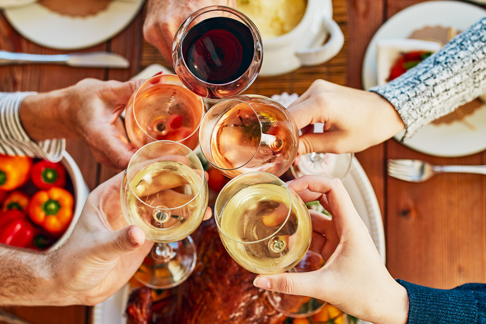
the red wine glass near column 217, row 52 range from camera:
0.474 m.
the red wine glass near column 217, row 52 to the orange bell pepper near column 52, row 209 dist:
0.348 m.
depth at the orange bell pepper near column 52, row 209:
0.651 m.
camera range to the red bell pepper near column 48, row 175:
0.676 m.
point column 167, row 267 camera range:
0.646 m.
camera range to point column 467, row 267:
0.653 m.
